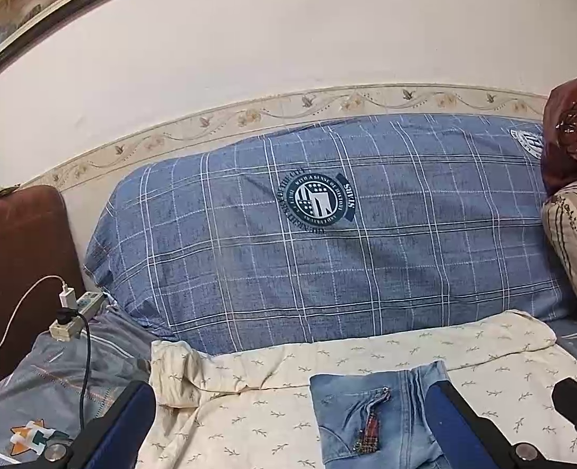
Between the spot at pixel 482,106 and the spot at pixel 164,231, the one closer to the camera is the spot at pixel 164,231.
In this photo, of the spot at pixel 543,439 and the spot at pixel 422,287, the one closer to the camera is the spot at pixel 543,439.
The spot at pixel 519,240 sits sixty-one centimetres from the camera.
A straight line from the spot at pixel 146,284 to the spot at pixel 519,240 would be eighty-five centimetres long.
